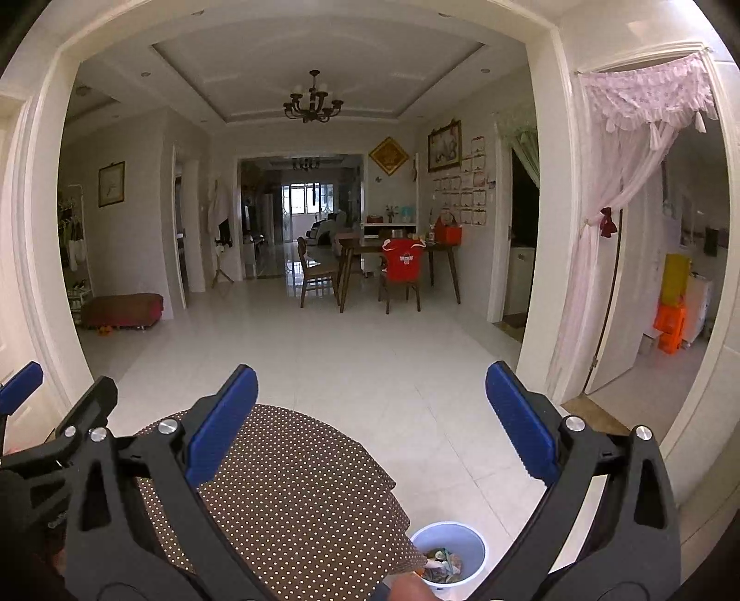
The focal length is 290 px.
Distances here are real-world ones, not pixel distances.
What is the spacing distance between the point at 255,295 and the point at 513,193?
348.4 cm

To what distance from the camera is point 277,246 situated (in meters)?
5.246

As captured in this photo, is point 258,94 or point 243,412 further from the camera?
point 258,94

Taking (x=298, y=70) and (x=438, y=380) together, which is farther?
(x=298, y=70)

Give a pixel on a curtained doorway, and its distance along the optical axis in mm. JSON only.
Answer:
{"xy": [615, 259], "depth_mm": 1248}

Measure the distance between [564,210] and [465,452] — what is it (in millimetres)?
1436

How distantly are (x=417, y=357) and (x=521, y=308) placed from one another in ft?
5.397

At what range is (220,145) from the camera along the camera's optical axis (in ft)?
12.798

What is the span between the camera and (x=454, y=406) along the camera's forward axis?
5.272ft

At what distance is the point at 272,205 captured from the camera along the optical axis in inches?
200.40

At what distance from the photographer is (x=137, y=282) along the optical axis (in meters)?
2.641

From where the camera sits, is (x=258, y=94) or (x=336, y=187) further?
(x=336, y=187)

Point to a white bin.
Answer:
(447, 555)

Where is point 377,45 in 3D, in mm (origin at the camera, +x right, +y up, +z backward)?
(60, 2245, -1974)

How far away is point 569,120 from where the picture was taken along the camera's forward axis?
1114 millimetres

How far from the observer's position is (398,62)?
7.563 ft

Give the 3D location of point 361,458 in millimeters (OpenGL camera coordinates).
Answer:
(-17, -321, -461)

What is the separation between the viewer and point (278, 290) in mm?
4057

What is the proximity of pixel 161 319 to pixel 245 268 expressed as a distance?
2.026m
